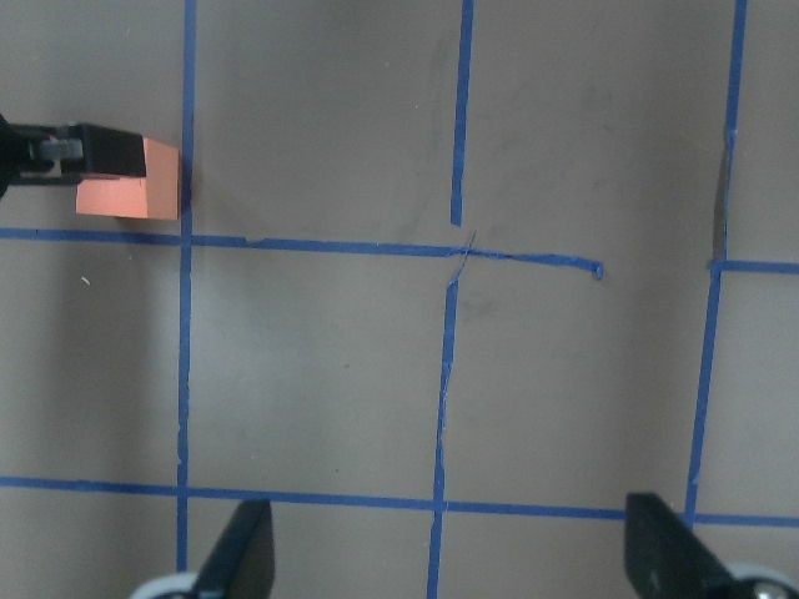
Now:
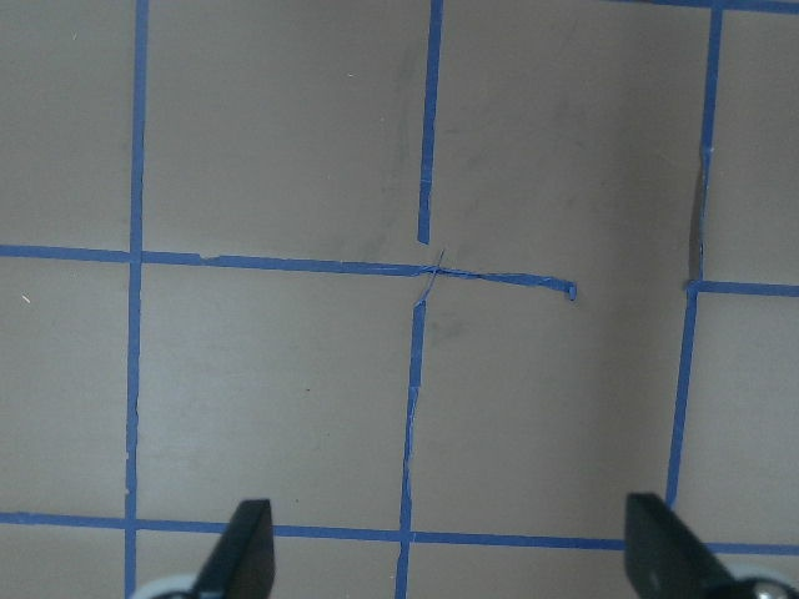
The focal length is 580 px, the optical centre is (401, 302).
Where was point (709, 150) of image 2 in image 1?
[733, 132]
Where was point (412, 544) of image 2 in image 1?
[445, 513]
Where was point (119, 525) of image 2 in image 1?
[171, 493]
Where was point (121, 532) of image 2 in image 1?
[173, 499]
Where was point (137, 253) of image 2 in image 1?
[188, 237]
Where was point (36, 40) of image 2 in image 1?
[94, 39]
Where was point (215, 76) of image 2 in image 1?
[259, 70]
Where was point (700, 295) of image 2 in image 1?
[724, 274]
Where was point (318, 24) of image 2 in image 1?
[356, 18]
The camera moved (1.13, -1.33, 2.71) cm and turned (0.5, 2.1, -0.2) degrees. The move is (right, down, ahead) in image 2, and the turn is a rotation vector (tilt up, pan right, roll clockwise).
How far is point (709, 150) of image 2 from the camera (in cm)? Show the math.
Match in image 1: (733, 132)
Lens distortion: small
Corrected for the turn = (733, 132) rotated by (-0.5, -2.1, 0.2) degrees = (705, 142)
Disparity in y = 142 - 150 = -8 px, too small to triangulate
Depth by eye ≈ 49.0 cm
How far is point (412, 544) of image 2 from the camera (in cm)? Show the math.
Match in image 1: (445, 513)
Lens distortion: small
Corrected for the turn = (445, 513) rotated by (-0.5, -2.1, 0.2) degrees = (423, 518)
Disparity in y = 518 - 544 = -26 px
Pixels from centre = 518 - 302 = 216 px
Depth = (focal length * move down - pixels from centre * move ahead) / disparity = (580 * (-1.33) - 216 * 2.71) / (-26) = (-771.4 - 585.36) / (-26) = -1356.76 / (-26) = 52.2 cm
